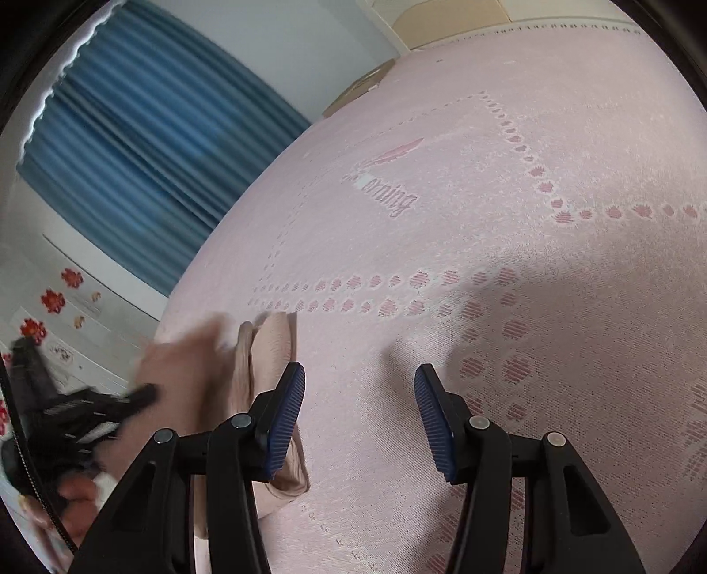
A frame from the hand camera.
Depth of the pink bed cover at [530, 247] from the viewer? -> 6 inches
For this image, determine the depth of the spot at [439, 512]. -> 5 inches
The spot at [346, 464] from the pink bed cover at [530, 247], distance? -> 8 inches
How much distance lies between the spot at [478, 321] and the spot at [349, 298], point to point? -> 5 inches
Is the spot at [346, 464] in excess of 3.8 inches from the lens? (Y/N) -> Y
